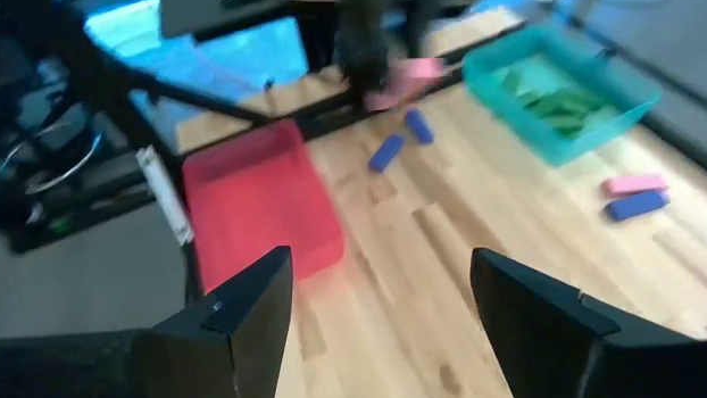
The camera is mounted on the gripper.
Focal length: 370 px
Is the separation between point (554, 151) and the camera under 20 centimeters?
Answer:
No
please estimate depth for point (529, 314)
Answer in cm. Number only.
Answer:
7.8
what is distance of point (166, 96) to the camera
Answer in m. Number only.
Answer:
0.507
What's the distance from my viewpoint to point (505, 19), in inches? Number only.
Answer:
31.5
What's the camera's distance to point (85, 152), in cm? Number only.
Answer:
187.7
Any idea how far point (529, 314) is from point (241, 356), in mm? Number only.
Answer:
59
